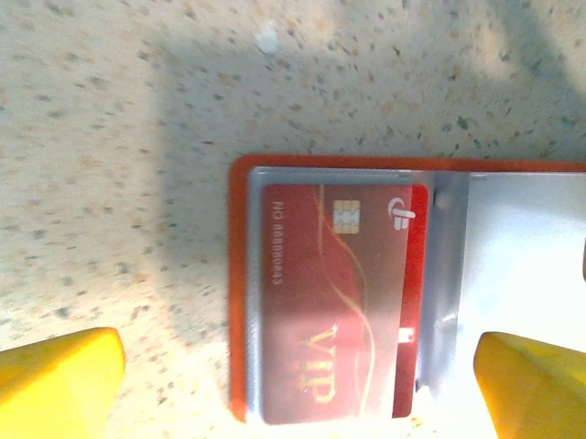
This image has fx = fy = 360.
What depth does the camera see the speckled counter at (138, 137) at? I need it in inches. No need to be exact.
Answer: 5 inches
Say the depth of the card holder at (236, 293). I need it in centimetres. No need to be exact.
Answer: 13 centimetres
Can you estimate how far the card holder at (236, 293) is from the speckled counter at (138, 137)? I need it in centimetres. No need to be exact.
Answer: 6 centimetres
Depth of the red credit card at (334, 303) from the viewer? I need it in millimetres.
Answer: 120 millimetres
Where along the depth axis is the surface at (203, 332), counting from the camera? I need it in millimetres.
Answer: 130 millimetres
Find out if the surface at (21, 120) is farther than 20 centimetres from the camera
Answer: no
